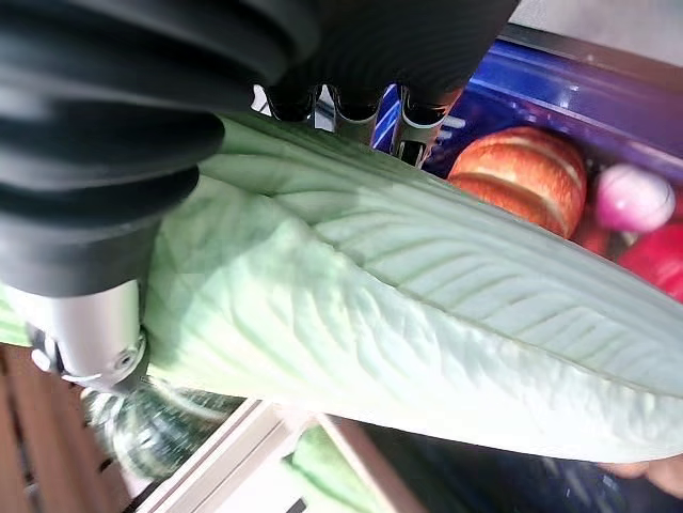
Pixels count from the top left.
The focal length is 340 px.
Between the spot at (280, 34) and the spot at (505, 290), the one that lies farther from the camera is the spot at (505, 290).
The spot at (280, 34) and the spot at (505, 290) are 3.4 inches apart.
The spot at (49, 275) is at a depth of 2.2 inches.
